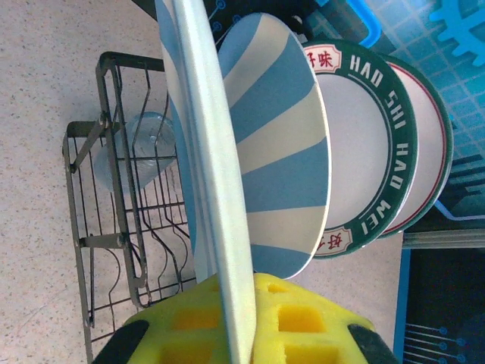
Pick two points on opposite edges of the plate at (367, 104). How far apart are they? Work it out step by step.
Actual size ≈ 15.7 cm
Edge pixels: (358, 45), (368, 243)
Size in pixels = sqrt((368 - 358)^2 + (243 - 45)^2) = 198 px
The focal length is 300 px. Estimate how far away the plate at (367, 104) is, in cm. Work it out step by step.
Distance = focal length * actual size / size in pixels = 300 * 15.7 / 198 = 23.8 cm
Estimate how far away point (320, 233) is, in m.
0.16
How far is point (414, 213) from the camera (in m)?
0.28
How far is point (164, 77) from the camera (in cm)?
54.3
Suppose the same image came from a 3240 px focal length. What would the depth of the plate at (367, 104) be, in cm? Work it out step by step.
Distance = focal length * actual size / size in pixels = 3240 * 15.7 / 198 = 256.9 cm
